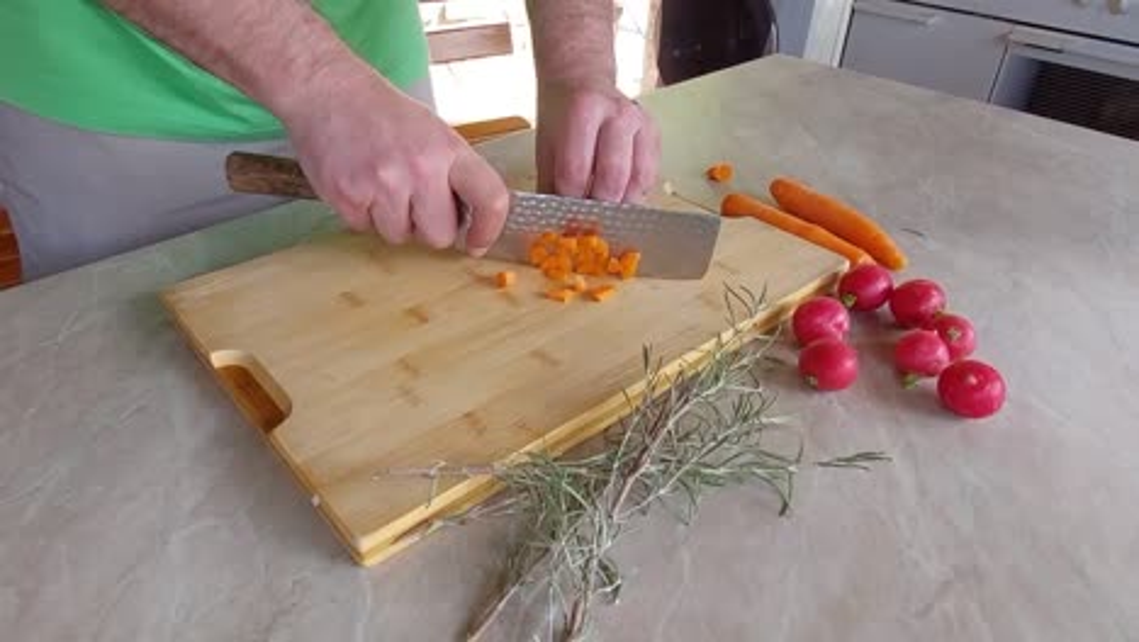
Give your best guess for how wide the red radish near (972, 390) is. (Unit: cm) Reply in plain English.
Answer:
Maybe 3.5 centimeters.
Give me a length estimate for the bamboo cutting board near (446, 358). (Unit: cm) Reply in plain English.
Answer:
I'd say 33.3 centimeters.
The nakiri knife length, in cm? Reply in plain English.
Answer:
Approximately 29.5 centimeters.
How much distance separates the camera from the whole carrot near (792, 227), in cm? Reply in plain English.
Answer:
Somewhere near 70.8 centimeters.
